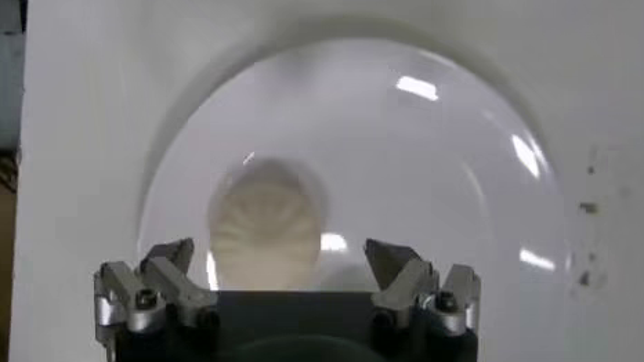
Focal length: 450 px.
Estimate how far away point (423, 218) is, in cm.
34.5
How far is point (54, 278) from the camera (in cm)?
33.8
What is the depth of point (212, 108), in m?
0.318
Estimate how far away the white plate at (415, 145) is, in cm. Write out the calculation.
Actual size: about 30.0 cm
Opposite edges: (188, 120), (566, 263)
Size in the image = sqrt((566 - 188)^2 + (263 - 120)^2) = 404 px
Distance from the camera = focal length * actual size / size in the image = 450 * 30.0 / 404 = 33.4 cm
